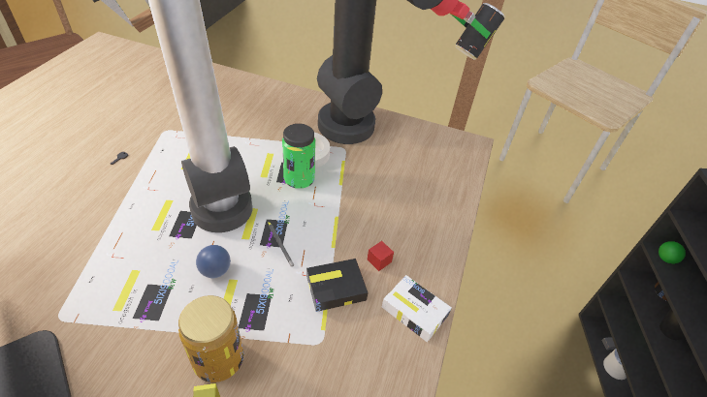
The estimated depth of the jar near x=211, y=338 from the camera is 59.5cm.
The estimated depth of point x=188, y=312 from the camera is 61.7cm.
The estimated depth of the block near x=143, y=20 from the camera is 106.1cm.
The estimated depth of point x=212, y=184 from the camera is 79.7cm.
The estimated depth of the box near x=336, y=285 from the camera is 77.8cm.
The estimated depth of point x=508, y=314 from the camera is 176.7cm.
